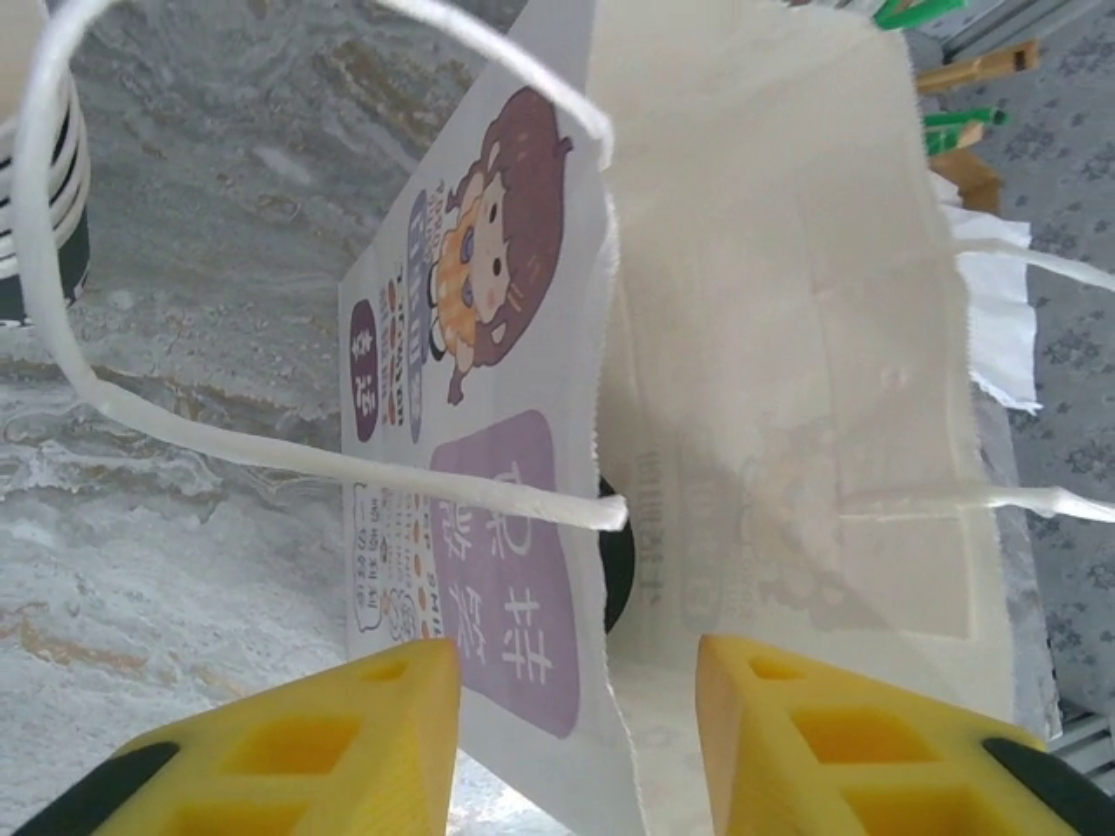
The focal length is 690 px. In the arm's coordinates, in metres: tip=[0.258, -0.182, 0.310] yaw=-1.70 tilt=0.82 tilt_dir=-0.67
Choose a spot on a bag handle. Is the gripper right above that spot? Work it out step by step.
Bag handle: pixel (605, 514)
Where the gripper would land: (293, 607)
Error right in the image ≈ 0.014 m
Error up in the image ≈ 0.023 m
Image right, in the arm's axes = (cos(yaw), sin(yaw)) = (cos(-1.70), sin(-1.70)) = (-0.129, -0.992)
Image up, in the arm's axes = (-sin(yaw), cos(yaw)) = (0.992, -0.129)
Move = error right × image right + error up × image up = 0.014 × (-0.129, -0.992) + 0.023 × (0.992, -0.129) = (0.021, -0.017) m
Goal = tip + move = (0.258, -0.182) + (0.021, -0.017) = (0.279, -0.199) m
Length of the move = √(0.021² + (-0.017)²) = 0.027 m
Lined up (within 0.02 m)? 0.027 ≥ 0.02, so no
